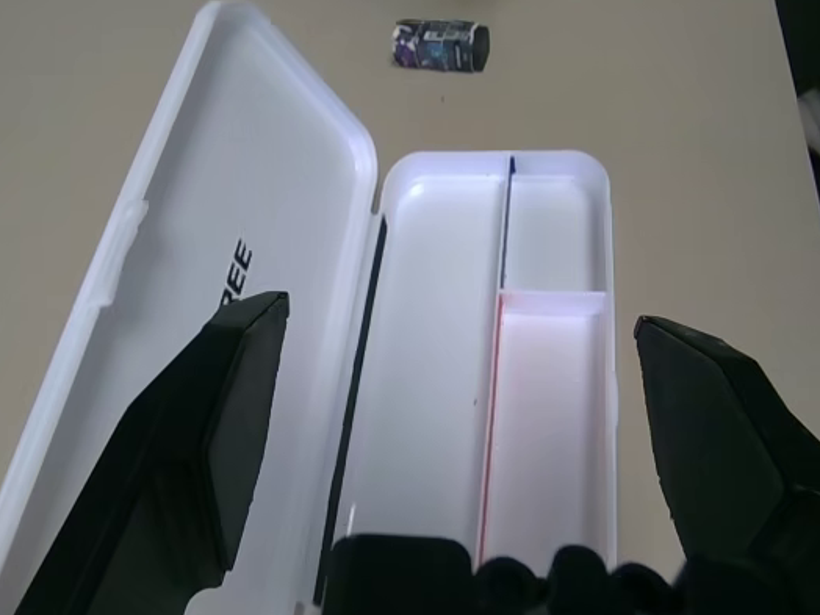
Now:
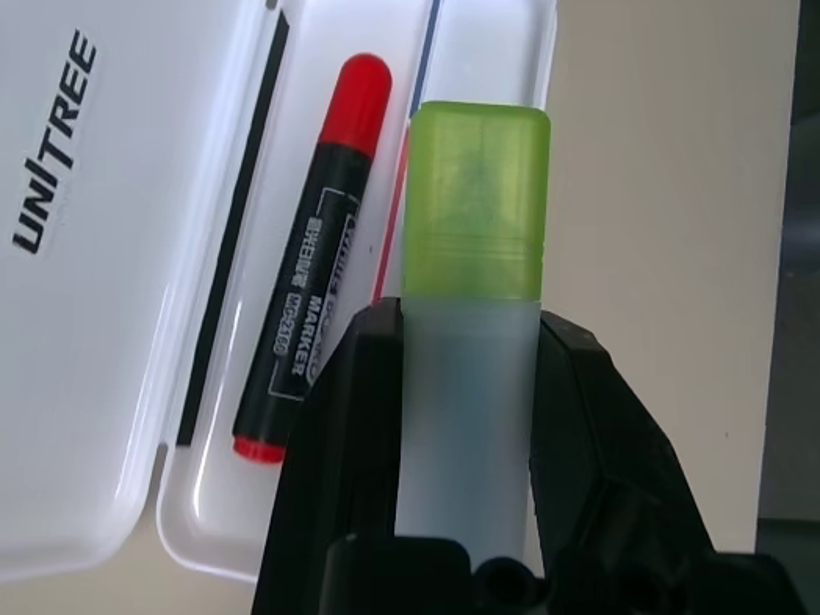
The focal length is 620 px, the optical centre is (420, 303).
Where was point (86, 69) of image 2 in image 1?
[245, 267]
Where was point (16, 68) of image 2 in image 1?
[199, 270]
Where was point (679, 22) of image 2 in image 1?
[714, 194]
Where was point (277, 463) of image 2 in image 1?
out of view
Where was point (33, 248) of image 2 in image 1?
hidden
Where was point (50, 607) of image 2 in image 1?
out of view
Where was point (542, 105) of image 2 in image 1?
[611, 271]
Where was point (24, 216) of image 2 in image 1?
hidden
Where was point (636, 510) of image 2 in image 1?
on the gripper
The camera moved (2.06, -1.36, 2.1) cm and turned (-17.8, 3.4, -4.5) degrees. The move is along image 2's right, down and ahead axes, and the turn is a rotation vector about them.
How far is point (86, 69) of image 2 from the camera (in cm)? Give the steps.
Match in image 1: (245, 267)
Lens distortion: small
Corrected for the turn = (245, 267) rotated by (17.8, -3.4, 4.5) degrees = (201, 44)
Shift in x = 201 − 86 = 115 px
Pixels from centre = 201 − 420 = -219 px
Depth = (focal length × move right − pixels from centre × move ahead) ÷ shift = (620 × 2.06 − (-219) × 2.1) ÷ 115 = (1277.2 − (-459.9)) ÷ 115 = 1737.1 ÷ 115 = 15.1 cm
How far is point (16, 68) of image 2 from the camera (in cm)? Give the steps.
Match in image 1: (199, 270)
Lens distortion: small
Corrected for the turn = (199, 270) rotated by (17.8, -3.4, 4.5) degrees = (150, 42)
Shift in x = 150 − 16 = 134 px
Pixels from centre = 150 − 420 = -270 px
Depth = (focal length × move right − pixels from centre × move ahead) ÷ shift = (620 × 2.06 − (-270) × 2.1) ÷ 134 = (1277.2 − (-567)) ÷ 134 = 1844.2 ÷ 134 = 13.8 cm
